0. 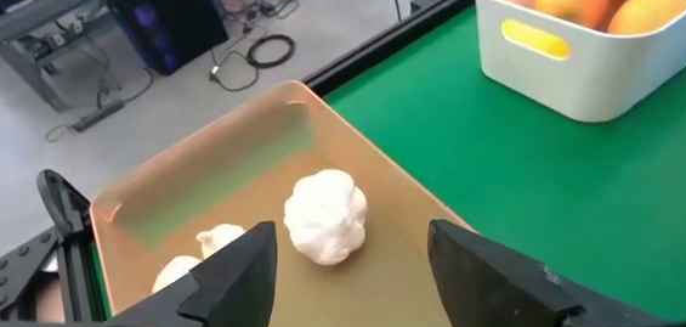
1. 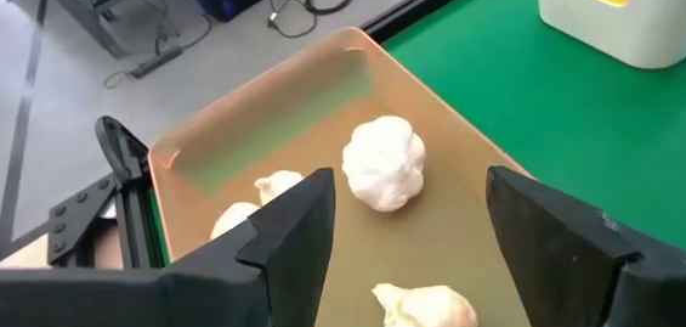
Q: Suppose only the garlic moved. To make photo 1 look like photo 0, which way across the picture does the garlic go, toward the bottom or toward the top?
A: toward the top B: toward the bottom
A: B: toward the bottom
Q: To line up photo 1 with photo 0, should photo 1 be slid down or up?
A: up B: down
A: B: down
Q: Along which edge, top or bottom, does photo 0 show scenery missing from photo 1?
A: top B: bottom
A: A: top
